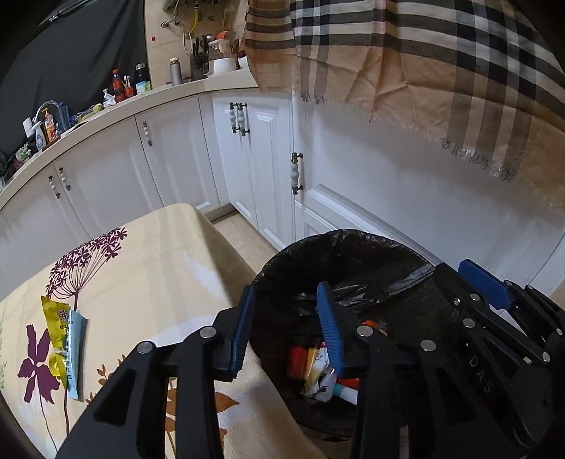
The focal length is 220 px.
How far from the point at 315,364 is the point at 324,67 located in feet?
1.44

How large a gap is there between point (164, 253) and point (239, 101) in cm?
62.7

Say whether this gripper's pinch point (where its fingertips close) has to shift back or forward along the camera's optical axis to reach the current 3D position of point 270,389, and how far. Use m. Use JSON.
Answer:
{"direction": "back", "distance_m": 0.022}

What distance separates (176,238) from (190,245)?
25 mm

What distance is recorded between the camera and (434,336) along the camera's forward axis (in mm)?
211

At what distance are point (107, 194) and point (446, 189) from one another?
114.5cm

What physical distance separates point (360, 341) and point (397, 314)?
0.25m

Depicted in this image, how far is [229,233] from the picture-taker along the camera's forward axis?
111.8cm

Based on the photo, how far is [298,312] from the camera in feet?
1.06

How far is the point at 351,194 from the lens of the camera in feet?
1.42

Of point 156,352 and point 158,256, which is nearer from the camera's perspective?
point 156,352

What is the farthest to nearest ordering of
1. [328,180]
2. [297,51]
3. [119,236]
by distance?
1. [328,180]
2. [297,51]
3. [119,236]

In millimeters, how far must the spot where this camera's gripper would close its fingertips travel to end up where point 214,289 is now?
66

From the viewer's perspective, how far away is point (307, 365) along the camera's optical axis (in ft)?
0.84

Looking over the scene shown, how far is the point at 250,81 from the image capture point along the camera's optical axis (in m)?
0.47

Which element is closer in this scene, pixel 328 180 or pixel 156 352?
pixel 156 352

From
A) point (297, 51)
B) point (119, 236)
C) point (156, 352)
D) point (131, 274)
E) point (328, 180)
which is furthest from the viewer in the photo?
point (328, 180)

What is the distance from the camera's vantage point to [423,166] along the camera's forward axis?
270 millimetres

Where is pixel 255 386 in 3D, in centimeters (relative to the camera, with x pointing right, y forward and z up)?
(-1.8, 10.9, -9.2)

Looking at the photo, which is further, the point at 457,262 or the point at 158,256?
the point at 457,262

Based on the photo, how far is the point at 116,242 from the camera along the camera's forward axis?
212mm

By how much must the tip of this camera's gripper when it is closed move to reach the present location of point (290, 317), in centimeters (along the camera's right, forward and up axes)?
(0.7, 17.9, -8.6)

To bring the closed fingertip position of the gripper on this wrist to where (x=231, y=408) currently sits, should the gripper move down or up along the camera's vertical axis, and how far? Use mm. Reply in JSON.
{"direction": "down", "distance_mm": 69}

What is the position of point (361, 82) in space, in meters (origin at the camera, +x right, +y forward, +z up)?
(0.102, 0.223, 0.207)

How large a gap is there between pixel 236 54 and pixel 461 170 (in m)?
1.17

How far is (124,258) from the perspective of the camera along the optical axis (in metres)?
0.19

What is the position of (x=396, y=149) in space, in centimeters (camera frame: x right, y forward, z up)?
(18.0, 29.7, 14.1)
